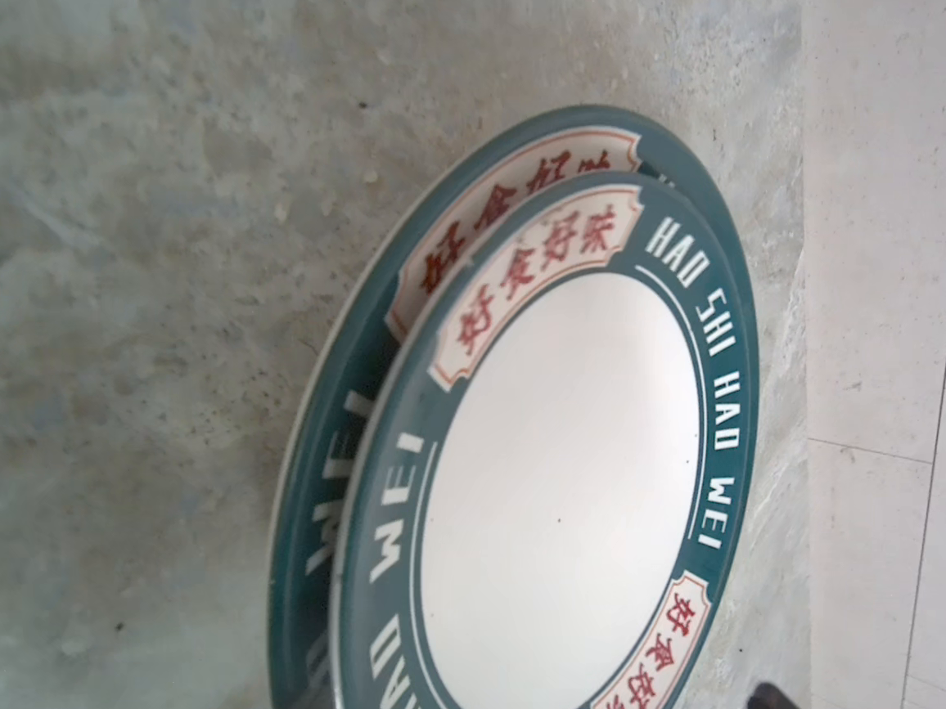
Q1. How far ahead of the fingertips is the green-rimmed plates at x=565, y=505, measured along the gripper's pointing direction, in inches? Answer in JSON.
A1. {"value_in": 2.5}

